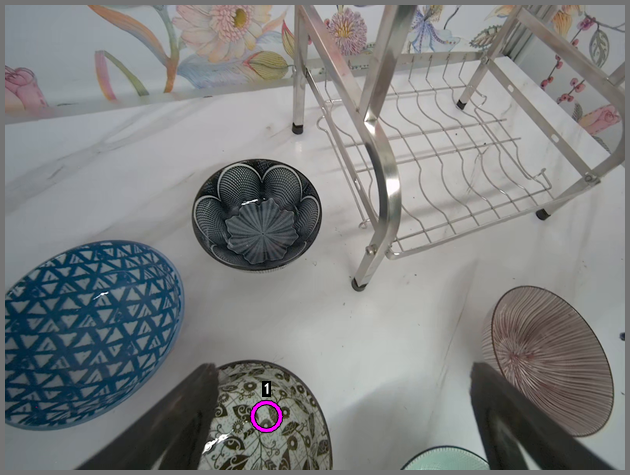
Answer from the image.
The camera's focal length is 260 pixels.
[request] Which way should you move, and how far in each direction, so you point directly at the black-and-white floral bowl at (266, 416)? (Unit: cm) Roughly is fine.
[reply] 6 to the left, 13 down
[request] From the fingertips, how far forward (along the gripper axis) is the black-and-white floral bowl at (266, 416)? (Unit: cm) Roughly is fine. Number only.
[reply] 6
